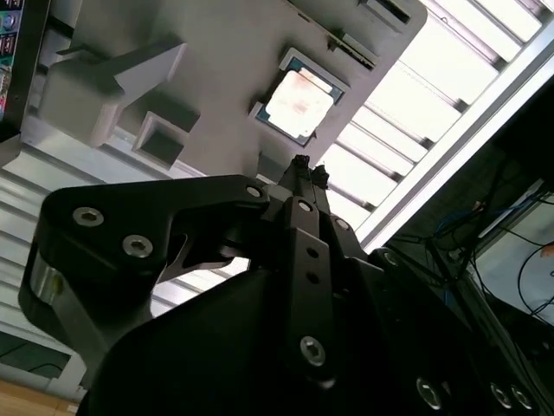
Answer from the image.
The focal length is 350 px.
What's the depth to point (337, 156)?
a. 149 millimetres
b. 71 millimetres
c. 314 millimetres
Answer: c
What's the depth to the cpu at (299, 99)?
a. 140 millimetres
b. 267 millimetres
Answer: b
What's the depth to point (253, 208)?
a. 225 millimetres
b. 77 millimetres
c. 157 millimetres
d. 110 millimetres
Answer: d
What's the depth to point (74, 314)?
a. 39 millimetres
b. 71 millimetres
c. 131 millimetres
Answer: b
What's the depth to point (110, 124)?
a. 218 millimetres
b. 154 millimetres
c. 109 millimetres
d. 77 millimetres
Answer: b
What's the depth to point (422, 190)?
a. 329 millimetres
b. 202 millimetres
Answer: a
